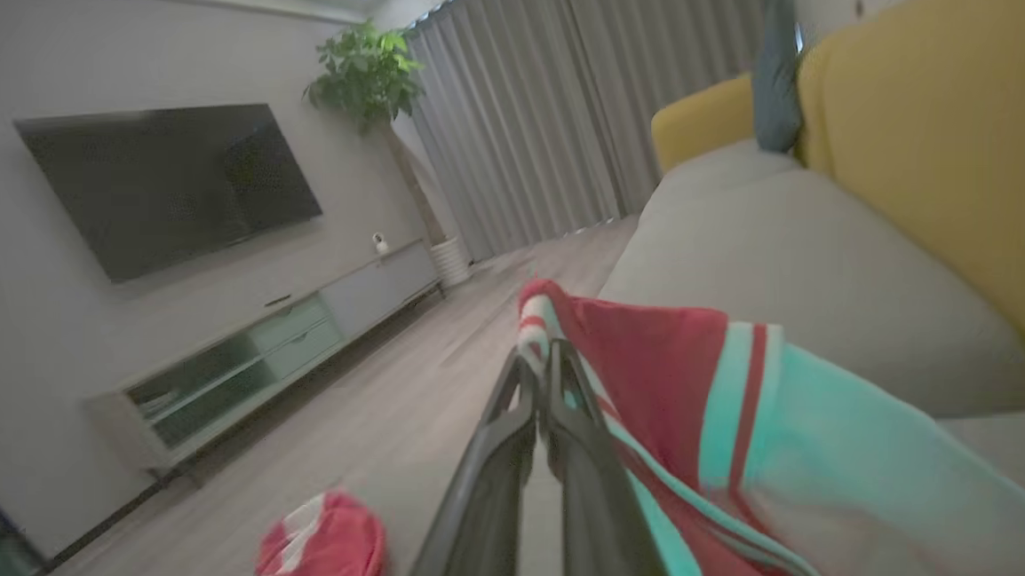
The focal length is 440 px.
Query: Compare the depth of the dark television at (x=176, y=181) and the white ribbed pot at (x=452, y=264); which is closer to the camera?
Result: The dark television
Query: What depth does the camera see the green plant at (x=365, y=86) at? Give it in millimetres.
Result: 3055 millimetres
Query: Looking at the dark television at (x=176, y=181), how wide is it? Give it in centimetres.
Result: 72.3 centimetres
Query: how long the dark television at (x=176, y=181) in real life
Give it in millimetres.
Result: 1193 millimetres
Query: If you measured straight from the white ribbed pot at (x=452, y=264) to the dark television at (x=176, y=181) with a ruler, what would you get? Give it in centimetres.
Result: 181.6 centimetres
